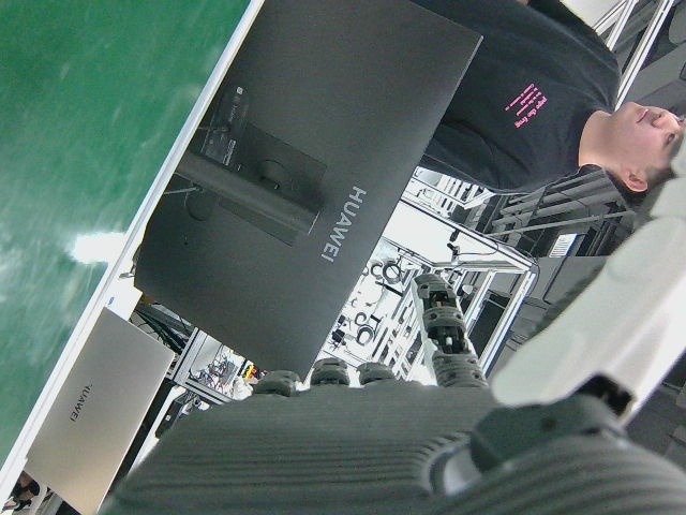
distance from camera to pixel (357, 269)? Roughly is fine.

64 cm

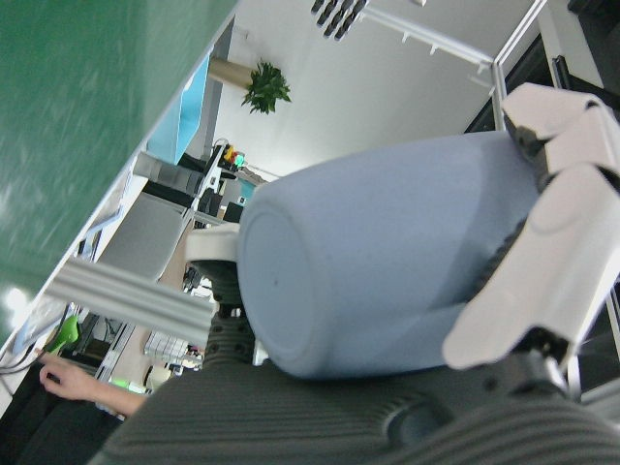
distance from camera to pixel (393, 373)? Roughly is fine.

11 cm

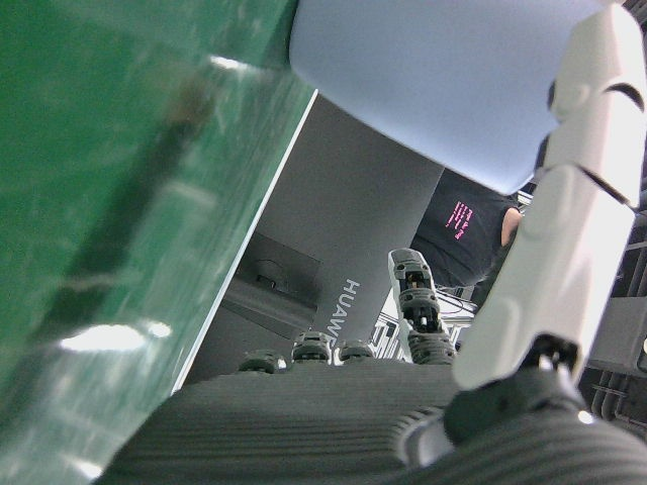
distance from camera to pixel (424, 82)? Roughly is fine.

14 cm

